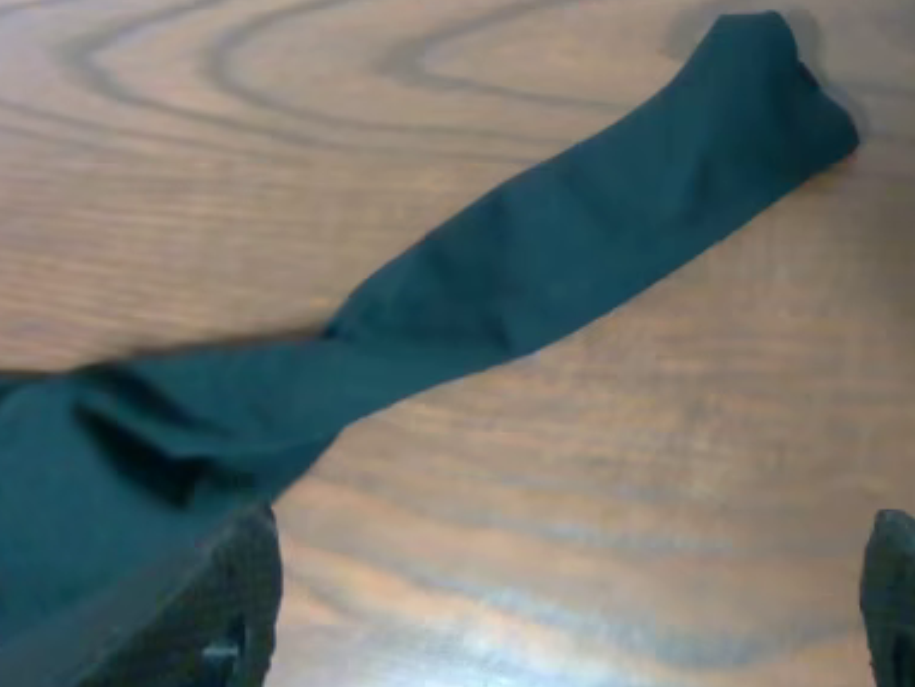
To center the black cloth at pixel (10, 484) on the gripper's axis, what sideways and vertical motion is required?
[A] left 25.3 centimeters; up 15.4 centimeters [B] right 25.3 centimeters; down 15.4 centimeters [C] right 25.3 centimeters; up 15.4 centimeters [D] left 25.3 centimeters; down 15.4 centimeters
D
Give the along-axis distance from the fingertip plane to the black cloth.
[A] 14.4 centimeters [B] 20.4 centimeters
B
